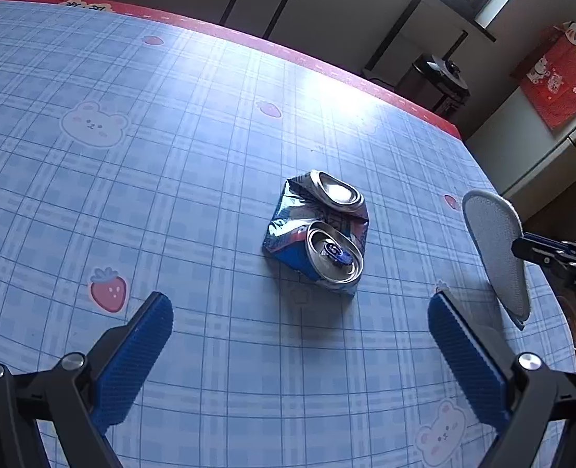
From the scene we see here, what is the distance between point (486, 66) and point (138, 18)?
1.711 m

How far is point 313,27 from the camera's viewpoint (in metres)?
1.121

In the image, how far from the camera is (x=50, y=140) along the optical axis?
0.679 ft

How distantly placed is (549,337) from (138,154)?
52.8 cm

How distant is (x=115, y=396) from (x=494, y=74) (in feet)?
6.491

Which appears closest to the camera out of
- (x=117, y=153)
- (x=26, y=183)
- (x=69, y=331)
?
(x=69, y=331)

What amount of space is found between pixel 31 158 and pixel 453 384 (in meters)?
0.414

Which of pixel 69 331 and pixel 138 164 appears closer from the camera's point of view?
pixel 69 331

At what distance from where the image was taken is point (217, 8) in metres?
0.978

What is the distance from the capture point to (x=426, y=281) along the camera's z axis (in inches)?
11.83

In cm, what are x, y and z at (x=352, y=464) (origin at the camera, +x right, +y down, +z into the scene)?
(4.2, 16.4, 18.0)

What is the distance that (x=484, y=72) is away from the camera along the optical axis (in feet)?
4.407

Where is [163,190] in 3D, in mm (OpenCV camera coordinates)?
(-97, -32, 234)

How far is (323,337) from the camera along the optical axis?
226 mm

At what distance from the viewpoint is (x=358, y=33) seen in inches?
45.71

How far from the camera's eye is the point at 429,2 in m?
1.014

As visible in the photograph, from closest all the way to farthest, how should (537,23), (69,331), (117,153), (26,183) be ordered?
1. (69,331)
2. (26,183)
3. (117,153)
4. (537,23)

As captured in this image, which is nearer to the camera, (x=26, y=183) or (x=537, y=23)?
(x=26, y=183)

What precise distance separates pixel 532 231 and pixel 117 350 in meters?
2.321

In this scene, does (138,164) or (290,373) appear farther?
(138,164)

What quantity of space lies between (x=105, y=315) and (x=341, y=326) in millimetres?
167

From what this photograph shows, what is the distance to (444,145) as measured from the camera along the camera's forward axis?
486mm

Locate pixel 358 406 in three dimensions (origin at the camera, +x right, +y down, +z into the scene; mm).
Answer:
(50, 128, 207)
